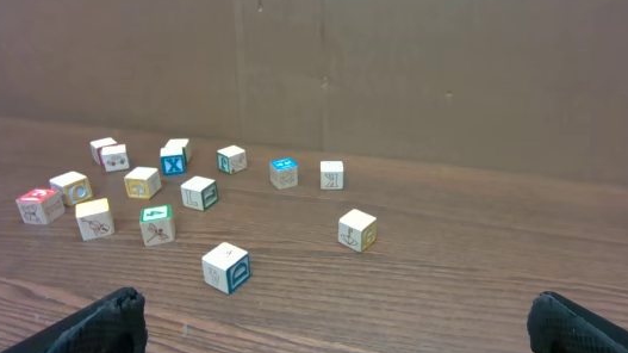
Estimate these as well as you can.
L/R offset to the block located at 225,264 ... 10.8 centimetres left
the white cube located at 355,223 z-depth ... 40.6 centimetres
the white cube located at 355,223 left-right offset ... 0.9 centimetres right
